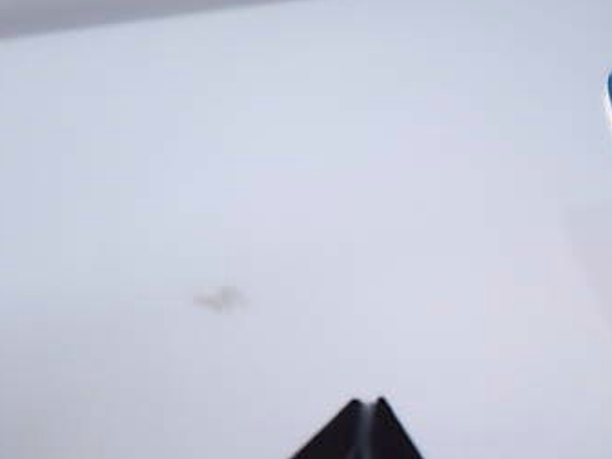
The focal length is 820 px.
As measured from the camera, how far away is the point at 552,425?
0.945 feet

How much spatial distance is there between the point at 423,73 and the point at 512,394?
0.199 m

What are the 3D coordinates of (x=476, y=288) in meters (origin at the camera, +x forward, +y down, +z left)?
(0.318, 0.023, -0.067)

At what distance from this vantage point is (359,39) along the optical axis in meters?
0.481

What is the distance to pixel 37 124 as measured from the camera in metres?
0.459

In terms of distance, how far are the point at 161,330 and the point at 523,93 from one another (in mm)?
207

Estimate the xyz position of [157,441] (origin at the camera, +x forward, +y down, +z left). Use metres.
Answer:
(0.314, 0.079, 0.055)

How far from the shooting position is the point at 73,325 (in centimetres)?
35.3

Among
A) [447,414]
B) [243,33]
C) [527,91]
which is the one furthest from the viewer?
[243,33]

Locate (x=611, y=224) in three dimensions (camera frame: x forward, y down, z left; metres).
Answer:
(0.324, -0.002, -0.123)

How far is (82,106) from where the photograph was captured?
0.467 m

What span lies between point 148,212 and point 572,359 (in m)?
0.199

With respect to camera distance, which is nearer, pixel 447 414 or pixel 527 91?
pixel 447 414

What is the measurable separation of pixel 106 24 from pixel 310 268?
11.00 inches

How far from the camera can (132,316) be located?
0.351 meters

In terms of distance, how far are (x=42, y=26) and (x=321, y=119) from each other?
0.740 feet

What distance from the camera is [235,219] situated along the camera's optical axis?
374 mm

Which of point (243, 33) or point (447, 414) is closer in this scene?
point (447, 414)

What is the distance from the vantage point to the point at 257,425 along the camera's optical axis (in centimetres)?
30.6

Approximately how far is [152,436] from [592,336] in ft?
0.556

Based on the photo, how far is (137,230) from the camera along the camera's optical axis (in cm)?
38.0

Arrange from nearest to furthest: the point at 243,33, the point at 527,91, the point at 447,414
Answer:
the point at 447,414 → the point at 527,91 → the point at 243,33

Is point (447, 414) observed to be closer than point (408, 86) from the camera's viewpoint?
Yes
